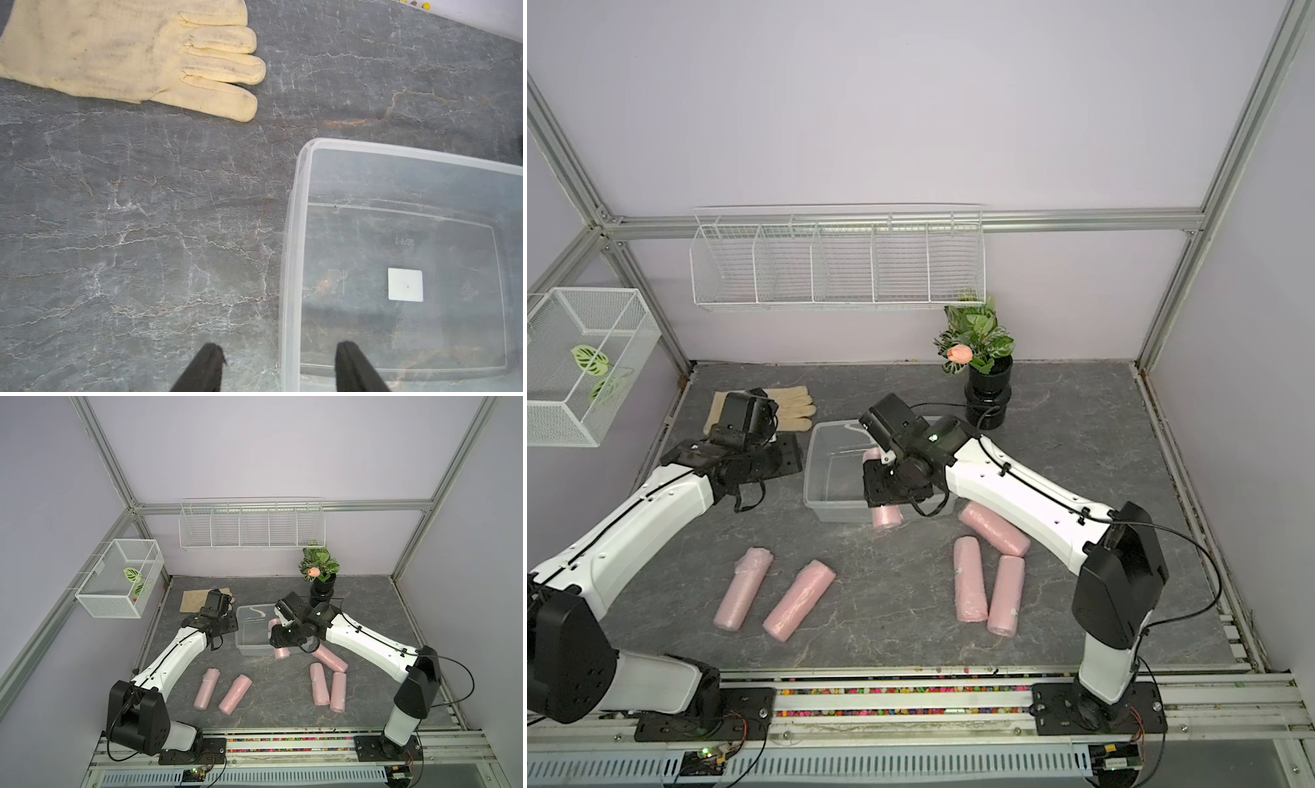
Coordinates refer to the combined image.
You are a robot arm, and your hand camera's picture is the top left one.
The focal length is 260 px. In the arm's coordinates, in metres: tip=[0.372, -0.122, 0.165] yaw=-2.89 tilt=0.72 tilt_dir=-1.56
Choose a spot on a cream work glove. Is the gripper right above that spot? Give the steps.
Cream work glove: at (121, 46)
Where the gripper would land: (241, 308)
Offset right in the picture: about -0.127 m
Offset up in the picture: about 0.238 m
Picture right, in the arm's axes = (cos(yaw), sin(yaw)) = (cos(-2.89), sin(-2.89)) = (-0.969, -0.249)
Picture up, in the arm's axes = (-sin(yaw), cos(yaw)) = (0.249, -0.969)
Move = offset right * picture right + offset up * picture up = -0.127 * (-0.969, -0.249) + 0.238 * (0.249, -0.969) = (0.182, -0.199) m
Target = tip + move = (0.372, -0.122) + (0.182, -0.199) = (0.554, -0.321) m
Length of the move = sqrt(0.182^2 + (-0.199)^2) = 0.270 m
Lined up (within 0.02 m)? 0.270 >= 0.02, so no
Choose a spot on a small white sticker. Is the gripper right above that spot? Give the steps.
Small white sticker: at (405, 285)
Where the gripper would land: (241, 308)
Offset right in the picture: about 0.173 m
Offset up in the picture: about 0.019 m
Picture right, in the arm's axes = (cos(yaw), sin(yaw)) = (cos(-2.89), sin(-2.89)) = (-0.969, -0.249)
Picture up, in the arm's axes = (-sin(yaw), cos(yaw)) = (0.249, -0.969)
Move = offset right * picture right + offset up * picture up = 0.173 * (-0.969, -0.249) + 0.019 * (0.249, -0.969) = (-0.163, -0.061) m
Target = tip + move = (0.372, -0.122) + (-0.163, -0.061) = (0.209, -0.183) m
Length of the move = sqrt((-0.163)^2 + (-0.061)^2) = 0.174 m
Lined up (within 0.02 m)? 0.174 >= 0.02, so no
